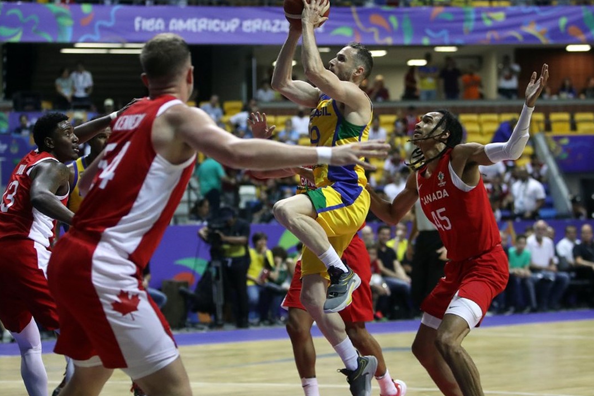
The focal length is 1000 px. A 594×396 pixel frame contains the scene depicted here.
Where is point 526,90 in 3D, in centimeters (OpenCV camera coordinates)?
(156, -73, 678)

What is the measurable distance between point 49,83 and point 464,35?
11.4 meters

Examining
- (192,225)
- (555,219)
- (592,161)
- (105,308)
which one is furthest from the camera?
(592,161)

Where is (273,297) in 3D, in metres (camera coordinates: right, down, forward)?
(-0.39, 1.63, 16.19)

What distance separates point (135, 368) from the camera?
4.22m

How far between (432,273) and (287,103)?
1274 centimetres

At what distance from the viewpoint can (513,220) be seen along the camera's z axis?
19.1m

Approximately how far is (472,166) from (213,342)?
25.3 feet

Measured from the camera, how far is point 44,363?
450 inches

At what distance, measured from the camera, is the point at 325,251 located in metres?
6.42

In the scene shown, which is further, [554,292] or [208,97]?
[208,97]

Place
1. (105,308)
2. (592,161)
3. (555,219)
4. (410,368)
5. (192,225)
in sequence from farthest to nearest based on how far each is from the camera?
(592,161) > (555,219) > (192,225) > (410,368) > (105,308)

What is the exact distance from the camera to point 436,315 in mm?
6518

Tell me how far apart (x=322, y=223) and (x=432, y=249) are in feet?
18.9

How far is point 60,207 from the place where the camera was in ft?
19.5

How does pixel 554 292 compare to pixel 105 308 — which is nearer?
pixel 105 308

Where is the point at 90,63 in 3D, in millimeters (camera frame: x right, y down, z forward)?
(-5799, -3767, 27962)

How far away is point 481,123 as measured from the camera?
2553 cm

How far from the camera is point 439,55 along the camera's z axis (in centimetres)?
3087

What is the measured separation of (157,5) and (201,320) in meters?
9.92

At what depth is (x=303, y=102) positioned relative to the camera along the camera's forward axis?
7116 millimetres

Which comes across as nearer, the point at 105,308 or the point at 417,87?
the point at 105,308

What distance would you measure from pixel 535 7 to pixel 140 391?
20.4 meters
